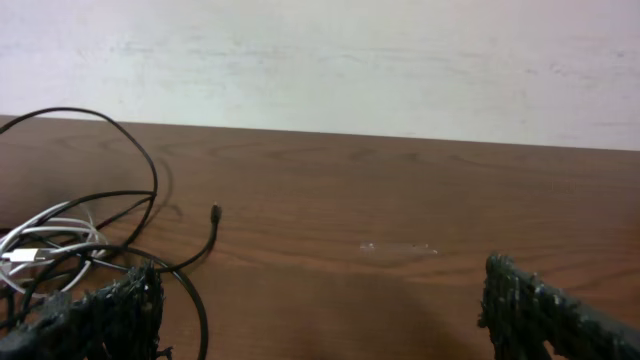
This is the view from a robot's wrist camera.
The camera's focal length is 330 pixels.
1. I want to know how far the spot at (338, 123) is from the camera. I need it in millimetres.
Approx. 608 mm.
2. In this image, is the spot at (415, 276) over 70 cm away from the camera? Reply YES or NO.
NO.
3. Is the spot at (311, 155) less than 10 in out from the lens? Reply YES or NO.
NO.
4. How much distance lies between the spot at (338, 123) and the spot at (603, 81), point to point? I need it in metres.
Approx. 0.441 m.
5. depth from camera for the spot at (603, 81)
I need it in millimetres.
Approx. 527 mm.
